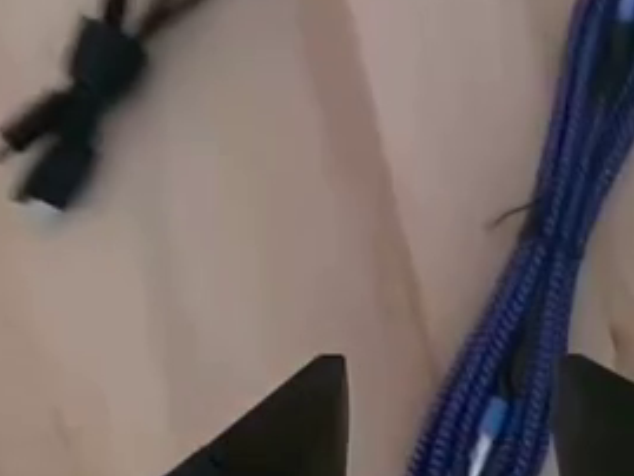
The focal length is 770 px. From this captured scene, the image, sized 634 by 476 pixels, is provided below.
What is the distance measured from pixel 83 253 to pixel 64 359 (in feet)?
0.100

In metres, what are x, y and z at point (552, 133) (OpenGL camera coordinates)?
(0.061, 0.027, -0.194)

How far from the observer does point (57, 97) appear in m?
0.213

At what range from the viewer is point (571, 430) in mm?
94

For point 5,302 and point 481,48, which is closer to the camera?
point 481,48

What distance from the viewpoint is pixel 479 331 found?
195mm

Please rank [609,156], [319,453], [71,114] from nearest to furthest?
[319,453]
[609,156]
[71,114]

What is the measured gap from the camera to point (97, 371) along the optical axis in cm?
22.0

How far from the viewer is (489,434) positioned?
190mm

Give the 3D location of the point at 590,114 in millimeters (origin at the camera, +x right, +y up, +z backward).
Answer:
(70, 32, -191)

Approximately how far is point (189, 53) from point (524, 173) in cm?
9.8

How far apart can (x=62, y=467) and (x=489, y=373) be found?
0.406 feet

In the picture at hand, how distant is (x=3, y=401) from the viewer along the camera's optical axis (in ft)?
0.739

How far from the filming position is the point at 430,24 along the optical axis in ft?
0.678

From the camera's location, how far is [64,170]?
0.214 m

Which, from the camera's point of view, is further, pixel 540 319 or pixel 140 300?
pixel 140 300

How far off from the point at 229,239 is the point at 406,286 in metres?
0.051

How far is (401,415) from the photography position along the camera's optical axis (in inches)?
8.07

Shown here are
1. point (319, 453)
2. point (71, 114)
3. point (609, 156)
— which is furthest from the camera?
point (71, 114)

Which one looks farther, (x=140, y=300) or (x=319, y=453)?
(x=140, y=300)

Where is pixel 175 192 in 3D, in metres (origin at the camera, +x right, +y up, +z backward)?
(-0.039, 0.013, -0.218)

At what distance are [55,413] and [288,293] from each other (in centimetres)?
7.6

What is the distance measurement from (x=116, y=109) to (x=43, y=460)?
10.2cm
